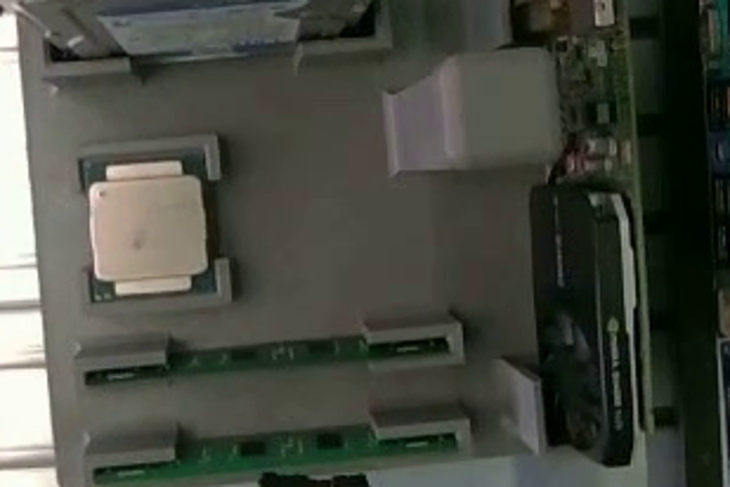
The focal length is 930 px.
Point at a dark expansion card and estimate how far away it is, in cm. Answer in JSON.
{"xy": [594, 320], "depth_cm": 30.1}
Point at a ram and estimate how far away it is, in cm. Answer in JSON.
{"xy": [275, 452], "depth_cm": 35.2}
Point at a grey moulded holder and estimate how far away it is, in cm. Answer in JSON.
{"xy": [298, 225], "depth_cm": 36.6}
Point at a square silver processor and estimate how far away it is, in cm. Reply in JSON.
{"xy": [150, 230], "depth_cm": 35.2}
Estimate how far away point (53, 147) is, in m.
0.365
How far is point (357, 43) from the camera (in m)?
0.331
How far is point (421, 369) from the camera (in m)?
0.366
